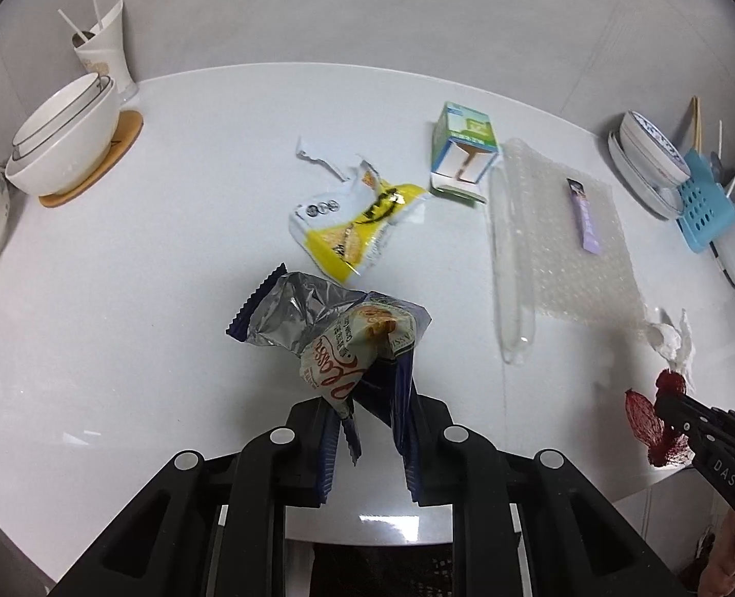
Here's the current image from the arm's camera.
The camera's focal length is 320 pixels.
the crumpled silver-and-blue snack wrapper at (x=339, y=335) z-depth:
0.10 metres
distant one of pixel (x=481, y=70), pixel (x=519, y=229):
pixel (x=481, y=70)
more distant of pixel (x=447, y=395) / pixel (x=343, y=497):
pixel (x=447, y=395)
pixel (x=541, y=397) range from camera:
0.20 metres
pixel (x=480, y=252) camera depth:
0.25 metres
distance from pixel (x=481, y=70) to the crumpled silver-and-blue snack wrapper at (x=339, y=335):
0.47 metres
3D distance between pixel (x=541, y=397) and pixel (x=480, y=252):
0.13 metres
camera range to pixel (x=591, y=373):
0.22 metres
